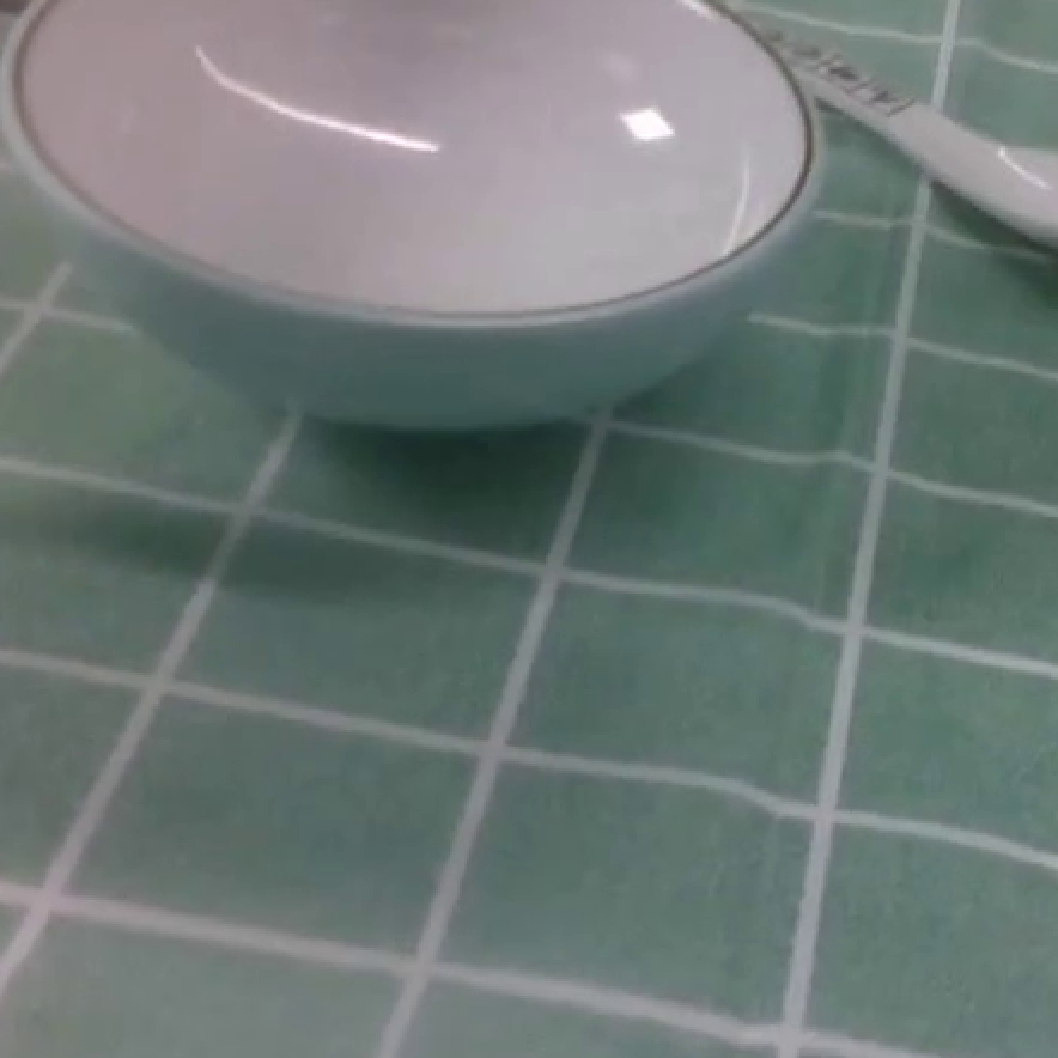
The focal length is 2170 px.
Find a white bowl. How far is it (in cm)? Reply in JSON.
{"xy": [420, 149], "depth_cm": 40.3}
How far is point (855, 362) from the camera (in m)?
0.394
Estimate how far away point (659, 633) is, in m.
0.333
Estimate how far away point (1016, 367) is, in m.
0.401
